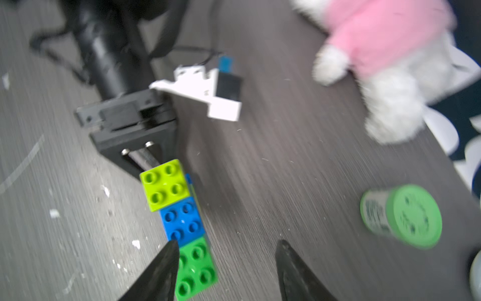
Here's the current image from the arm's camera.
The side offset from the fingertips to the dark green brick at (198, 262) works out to 3 cm left.
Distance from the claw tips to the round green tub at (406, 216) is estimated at 24 cm.
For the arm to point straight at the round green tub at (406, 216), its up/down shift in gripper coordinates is 7 cm down.
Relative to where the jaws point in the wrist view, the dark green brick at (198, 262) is 4 cm down.
